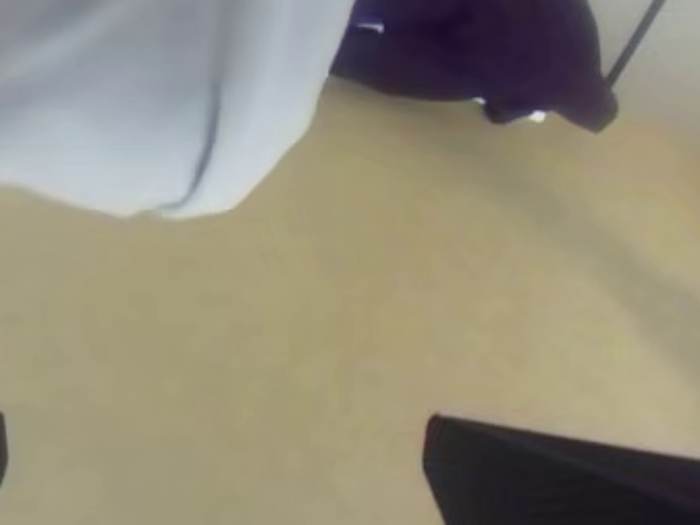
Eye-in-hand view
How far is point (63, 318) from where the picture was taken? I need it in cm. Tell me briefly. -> I'd estimate 31.8 cm.
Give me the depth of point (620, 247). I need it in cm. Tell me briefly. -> 50.3 cm.
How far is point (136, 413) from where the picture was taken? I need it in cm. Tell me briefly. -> 30.1 cm.
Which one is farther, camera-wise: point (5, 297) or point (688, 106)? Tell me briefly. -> Point (688, 106).
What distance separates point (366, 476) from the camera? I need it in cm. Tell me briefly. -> About 32.1 cm.
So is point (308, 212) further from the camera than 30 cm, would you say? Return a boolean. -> True
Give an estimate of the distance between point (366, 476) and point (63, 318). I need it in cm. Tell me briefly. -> About 16.1 cm.
